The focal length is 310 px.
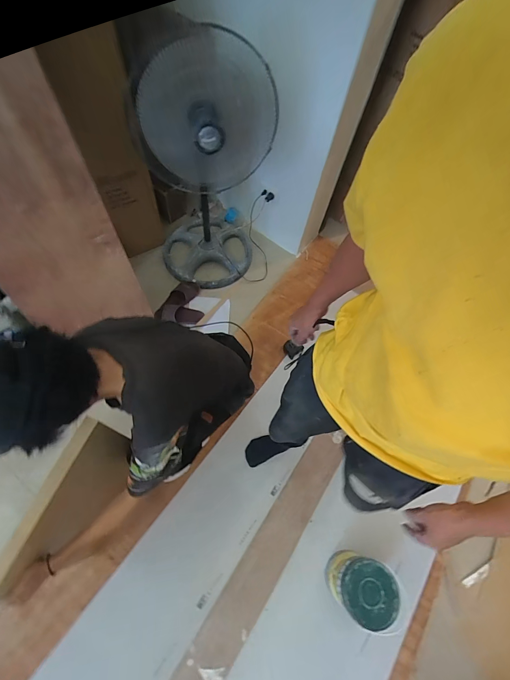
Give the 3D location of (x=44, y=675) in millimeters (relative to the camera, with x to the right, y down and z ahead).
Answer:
(-607, 969, 894)

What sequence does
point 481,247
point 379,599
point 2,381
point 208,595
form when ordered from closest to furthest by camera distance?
1. point 481,247
2. point 2,381
3. point 379,599
4. point 208,595

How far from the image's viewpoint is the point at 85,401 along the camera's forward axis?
0.589 meters

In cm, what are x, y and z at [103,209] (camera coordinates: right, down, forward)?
(-50.5, -43.4, 103.1)

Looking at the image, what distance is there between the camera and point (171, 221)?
1.889m

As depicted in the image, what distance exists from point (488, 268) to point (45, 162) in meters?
1.103

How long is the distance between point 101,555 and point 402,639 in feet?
3.394

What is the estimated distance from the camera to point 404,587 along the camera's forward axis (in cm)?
106.7

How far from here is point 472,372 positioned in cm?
25.5

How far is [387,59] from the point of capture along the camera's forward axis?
3.709ft

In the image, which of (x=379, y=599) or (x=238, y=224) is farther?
(x=238, y=224)

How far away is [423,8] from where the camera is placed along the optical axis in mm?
1102

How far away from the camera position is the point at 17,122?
0.802 meters

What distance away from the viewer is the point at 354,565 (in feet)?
3.078

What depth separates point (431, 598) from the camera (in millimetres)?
1066

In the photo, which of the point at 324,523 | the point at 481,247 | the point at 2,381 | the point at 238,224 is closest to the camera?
the point at 481,247

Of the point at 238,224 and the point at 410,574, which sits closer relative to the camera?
the point at 410,574

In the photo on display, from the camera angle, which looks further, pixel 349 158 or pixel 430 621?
pixel 349 158

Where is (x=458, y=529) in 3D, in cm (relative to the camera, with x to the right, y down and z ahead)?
(31.3, 29.2, 47.7)

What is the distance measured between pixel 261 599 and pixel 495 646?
78.9cm

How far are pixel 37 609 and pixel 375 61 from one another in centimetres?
212.5

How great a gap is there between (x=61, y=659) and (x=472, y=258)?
1.406 metres

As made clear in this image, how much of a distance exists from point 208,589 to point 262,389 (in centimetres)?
72.8
